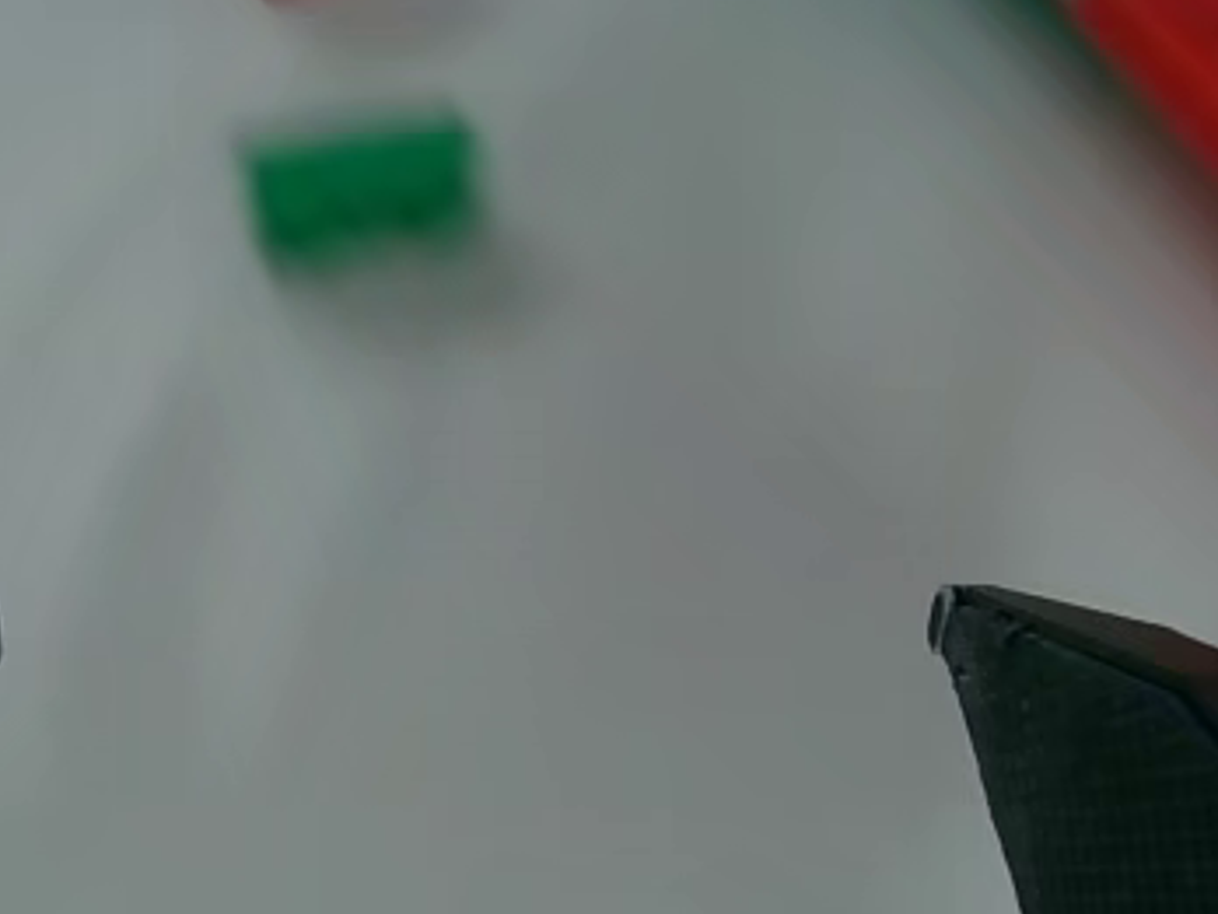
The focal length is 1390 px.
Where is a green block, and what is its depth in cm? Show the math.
Pixel: (337, 201)
Opposite edges: (253, 208), (475, 177)
Span in the image = √((475 − 253)² + (208 − 177)²) = 224 px
Actual span ≈ 3.2 cm
Distance = focal length × actual span ÷ span in the image = 1390 × 3.2 ÷ 224 = 19.9 cm
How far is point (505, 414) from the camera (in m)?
0.193
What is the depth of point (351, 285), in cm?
20.4
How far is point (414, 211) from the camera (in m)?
0.204
